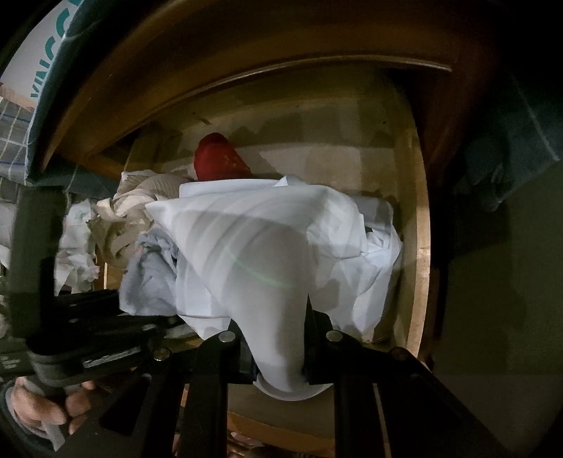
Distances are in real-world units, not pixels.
Operator: Pixel (289, 300) is how far from pixel (375, 246)? Round it. Don't use digits.
Robot: Twelve centimetres
Operator: More than 7 centimetres between the camera and pixel (375, 246)?
Robot: Yep
Operator: how far away is pixel (244, 213) from the camera in this shot
Round it. Don't use digits.
Robot: Twelve centimetres
Operator: Which is nearer to the camera, would you say: pixel (407, 112) or pixel (279, 68)?
Robot: Pixel (279, 68)
Operator: What's the distance to pixel (255, 74) from the camera position? Round it. Don't use digits.
Robot: Ten centimetres
